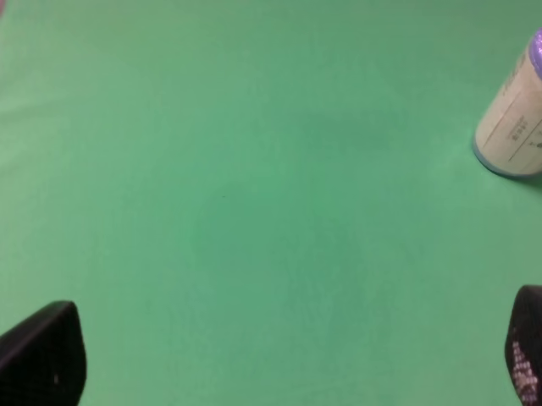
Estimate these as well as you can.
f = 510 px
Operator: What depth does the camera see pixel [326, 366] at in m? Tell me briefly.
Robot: From the viewpoint of this photo, pixel [326, 366] is 0.338m away.
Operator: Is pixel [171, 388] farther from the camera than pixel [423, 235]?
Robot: no
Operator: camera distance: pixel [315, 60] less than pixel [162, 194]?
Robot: no
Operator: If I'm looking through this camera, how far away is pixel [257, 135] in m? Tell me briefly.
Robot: The camera depth at pixel [257, 135] is 0.428m.
